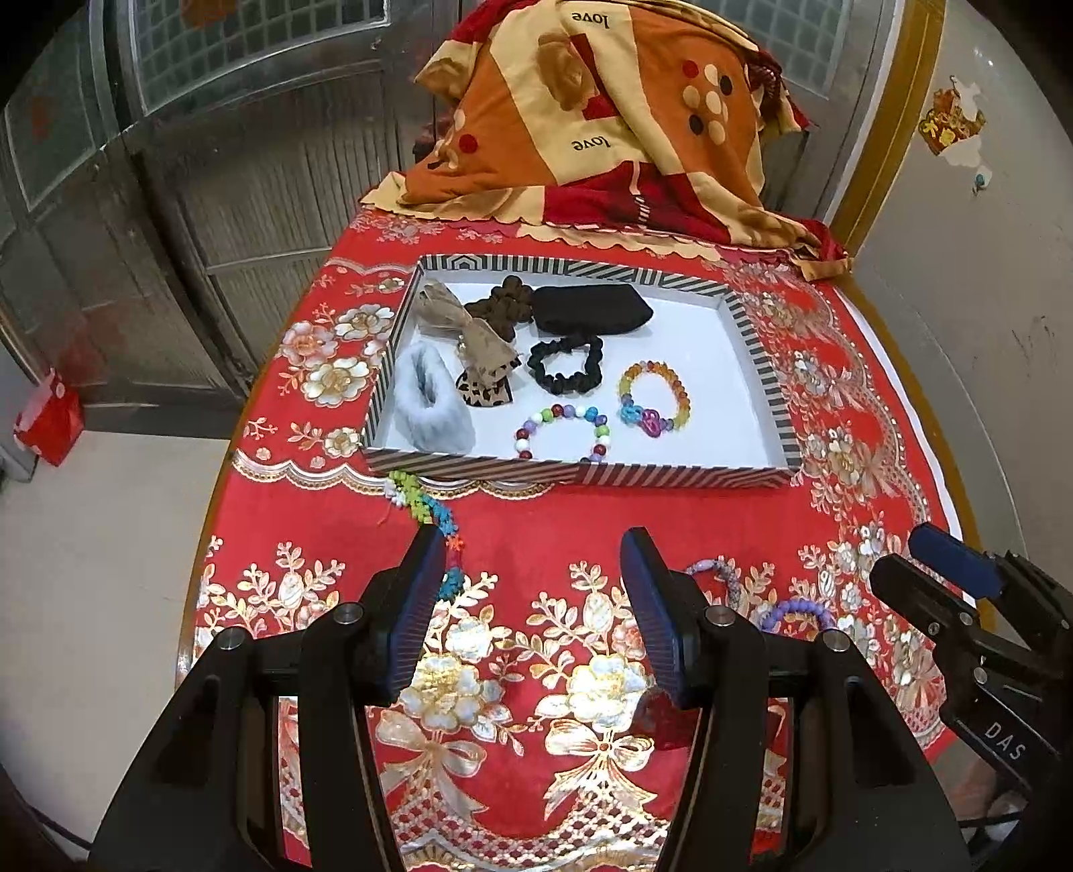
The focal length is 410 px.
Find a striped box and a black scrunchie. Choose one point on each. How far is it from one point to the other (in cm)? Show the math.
Striped box: pixel (448, 467), depth ≈ 27.3 cm
Black scrunchie: pixel (590, 376), depth ≈ 33.7 cm
Gap in the image plane ≈ 12.6 cm
Depth gap = 33.7 - 27.3 = 6.4 cm
Straight-line distance = sqrt(gap in the image plane^2 + depth gap^2) = sqrt(12.6^2 + 6.4^2) = 14.1 cm
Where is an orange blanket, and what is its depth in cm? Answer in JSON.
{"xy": [620, 113], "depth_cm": 46.0}
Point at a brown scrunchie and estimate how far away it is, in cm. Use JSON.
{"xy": [508, 307], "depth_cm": 35.7}
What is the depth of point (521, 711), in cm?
21.1
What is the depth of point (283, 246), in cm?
79.5
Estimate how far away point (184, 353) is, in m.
0.98
